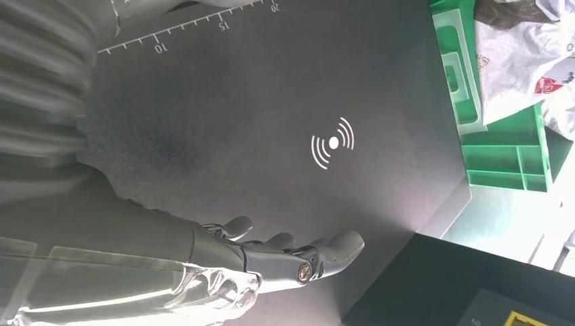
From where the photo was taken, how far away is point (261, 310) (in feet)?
0.808

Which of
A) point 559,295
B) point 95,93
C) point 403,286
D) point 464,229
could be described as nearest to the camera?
point 95,93

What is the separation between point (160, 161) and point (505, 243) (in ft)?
2.245

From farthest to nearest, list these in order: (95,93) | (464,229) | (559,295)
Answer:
(464,229), (559,295), (95,93)

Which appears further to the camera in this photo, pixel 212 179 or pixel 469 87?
pixel 469 87

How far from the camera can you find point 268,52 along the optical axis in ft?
0.772

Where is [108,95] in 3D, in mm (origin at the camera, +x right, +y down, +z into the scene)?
(-109, -44, 177)

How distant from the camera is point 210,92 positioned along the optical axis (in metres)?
0.212

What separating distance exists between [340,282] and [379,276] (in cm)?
6.1

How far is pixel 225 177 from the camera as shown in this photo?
22.3 cm

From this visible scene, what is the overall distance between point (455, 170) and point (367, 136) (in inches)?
7.48

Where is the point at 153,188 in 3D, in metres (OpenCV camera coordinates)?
(-0.089, 0.014, 0.195)

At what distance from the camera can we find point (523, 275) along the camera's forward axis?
0.256 metres

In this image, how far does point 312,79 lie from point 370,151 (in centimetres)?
10.2

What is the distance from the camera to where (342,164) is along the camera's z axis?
0.287 metres

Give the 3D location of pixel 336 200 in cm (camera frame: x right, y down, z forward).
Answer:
(4.9, 3.3, 28.7)

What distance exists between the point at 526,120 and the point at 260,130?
1.134ft

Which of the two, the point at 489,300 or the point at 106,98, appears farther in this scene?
the point at 489,300

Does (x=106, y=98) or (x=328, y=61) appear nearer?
(x=106, y=98)

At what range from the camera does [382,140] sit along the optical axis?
31.7cm

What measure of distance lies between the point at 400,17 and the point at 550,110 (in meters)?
0.286

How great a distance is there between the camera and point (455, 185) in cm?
41.1

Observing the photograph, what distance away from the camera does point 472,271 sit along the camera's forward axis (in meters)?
0.282
